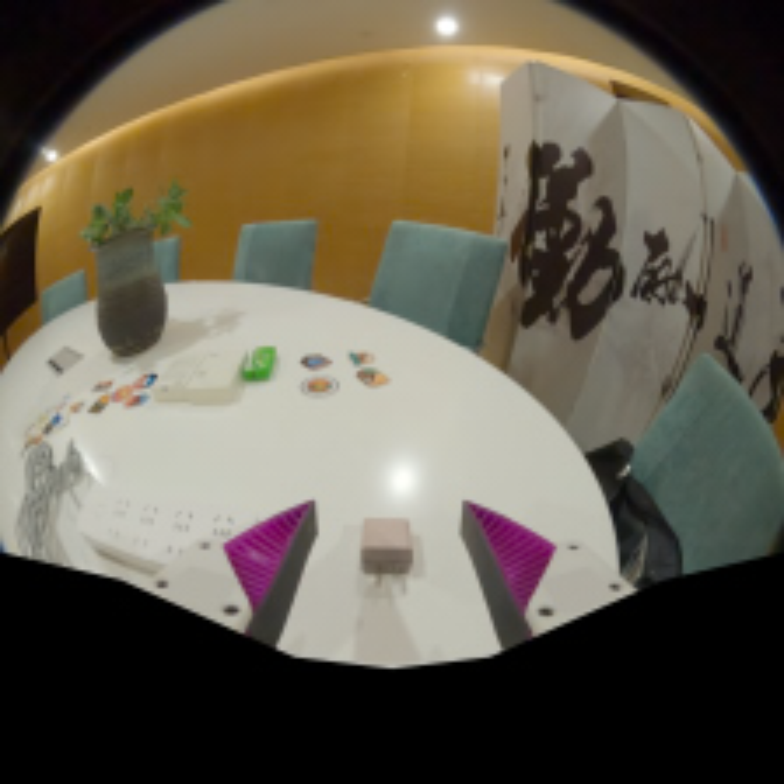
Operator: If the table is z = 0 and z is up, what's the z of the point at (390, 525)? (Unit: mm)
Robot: 28
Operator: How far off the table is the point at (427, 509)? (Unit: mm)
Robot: 0
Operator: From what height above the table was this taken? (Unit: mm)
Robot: 250
